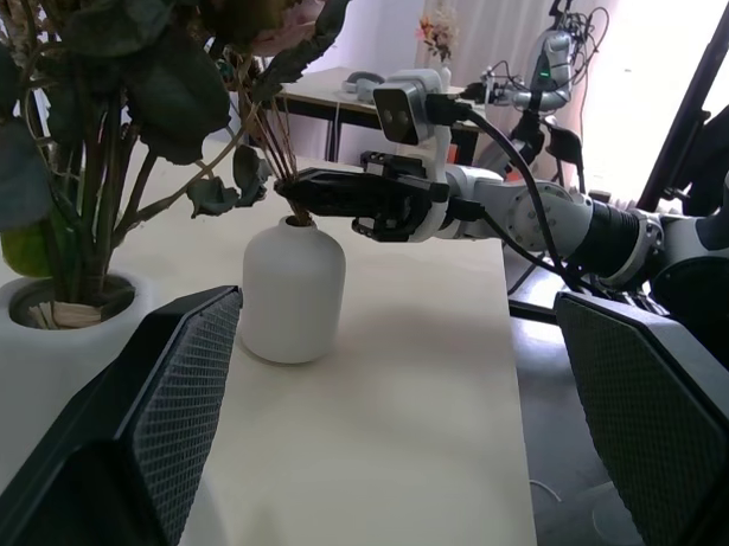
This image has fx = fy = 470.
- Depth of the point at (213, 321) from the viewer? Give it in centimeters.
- 8.4 centimeters
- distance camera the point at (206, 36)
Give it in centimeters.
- 13.3 centimeters
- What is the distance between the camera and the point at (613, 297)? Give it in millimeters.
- 382 millimeters
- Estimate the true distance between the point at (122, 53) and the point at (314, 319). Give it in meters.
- 0.223 meters
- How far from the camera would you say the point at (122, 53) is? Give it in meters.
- 0.107 meters
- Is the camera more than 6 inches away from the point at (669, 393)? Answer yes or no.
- No
